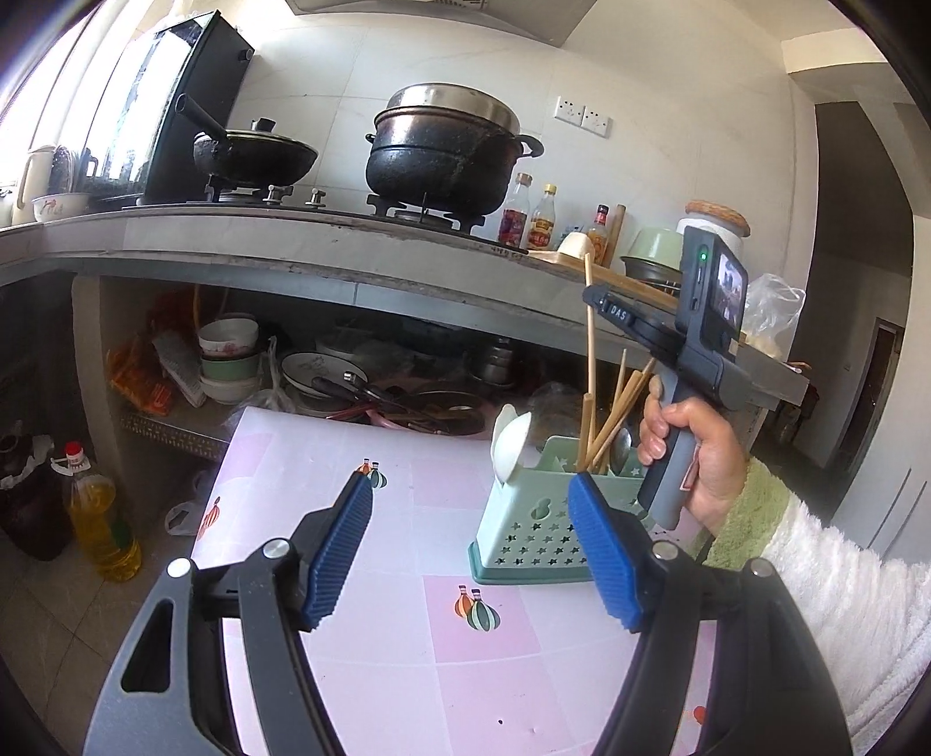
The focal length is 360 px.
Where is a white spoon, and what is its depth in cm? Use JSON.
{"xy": [512, 441], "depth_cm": 26.3}
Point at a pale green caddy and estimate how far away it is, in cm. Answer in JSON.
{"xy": [536, 534], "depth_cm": 29.7}
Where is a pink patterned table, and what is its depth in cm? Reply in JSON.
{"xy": [441, 685], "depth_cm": 20.3}
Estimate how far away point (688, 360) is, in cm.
19.9
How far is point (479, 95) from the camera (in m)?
0.441
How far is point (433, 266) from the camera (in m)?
0.411
